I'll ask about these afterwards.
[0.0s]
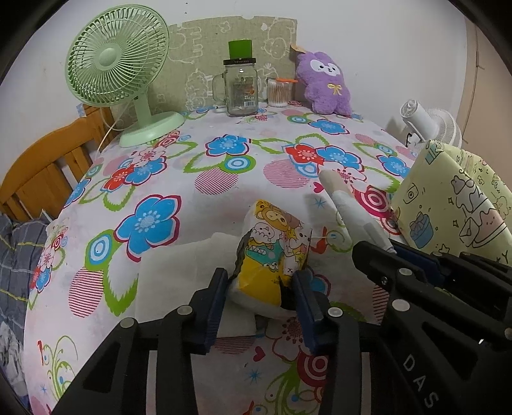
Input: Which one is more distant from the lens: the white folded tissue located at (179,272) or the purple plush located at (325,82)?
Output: the purple plush
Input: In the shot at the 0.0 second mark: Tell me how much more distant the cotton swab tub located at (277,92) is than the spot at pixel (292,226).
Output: ~28.4 cm
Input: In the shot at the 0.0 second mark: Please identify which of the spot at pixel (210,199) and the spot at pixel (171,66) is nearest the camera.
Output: the spot at pixel (210,199)
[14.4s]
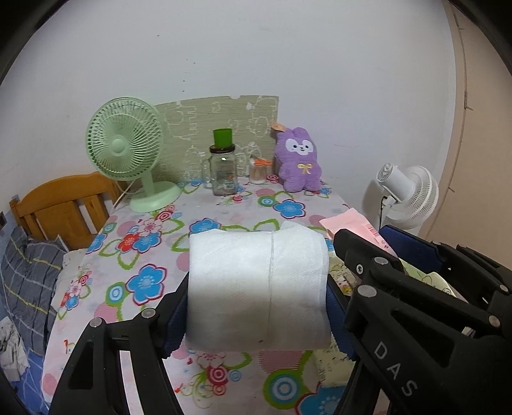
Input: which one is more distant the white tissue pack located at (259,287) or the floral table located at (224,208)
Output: the floral table
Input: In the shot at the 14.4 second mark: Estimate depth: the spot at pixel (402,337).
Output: ~3.3 cm
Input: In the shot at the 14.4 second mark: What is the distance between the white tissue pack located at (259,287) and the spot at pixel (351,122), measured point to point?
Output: ~75.6 cm
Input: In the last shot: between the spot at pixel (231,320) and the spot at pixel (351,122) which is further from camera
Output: the spot at pixel (351,122)
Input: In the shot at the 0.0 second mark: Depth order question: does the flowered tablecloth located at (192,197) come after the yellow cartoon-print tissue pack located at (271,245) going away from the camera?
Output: yes
